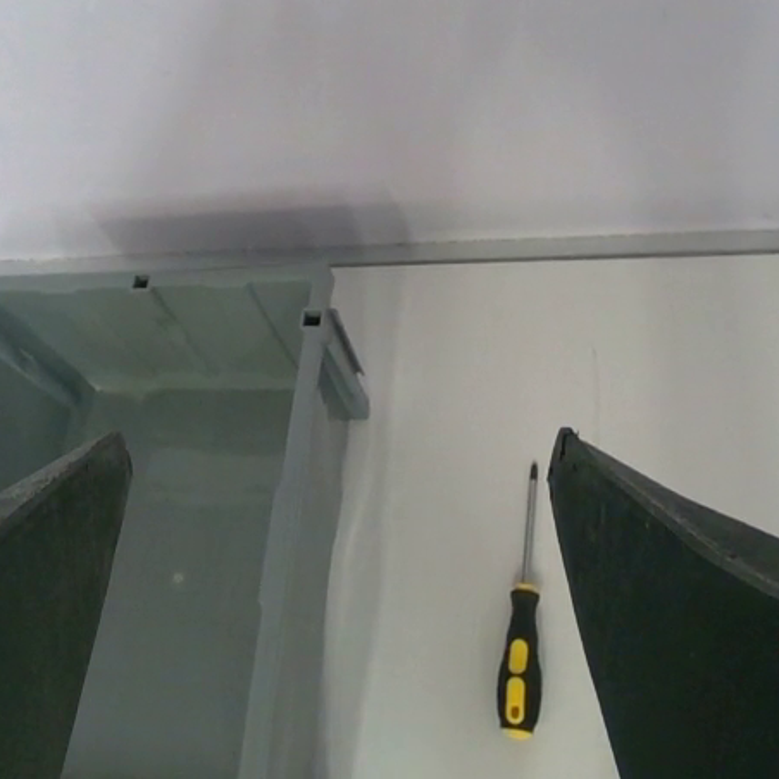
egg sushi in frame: nope
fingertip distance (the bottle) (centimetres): not in this picture
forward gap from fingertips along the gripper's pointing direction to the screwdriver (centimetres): 8.3
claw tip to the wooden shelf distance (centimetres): not found
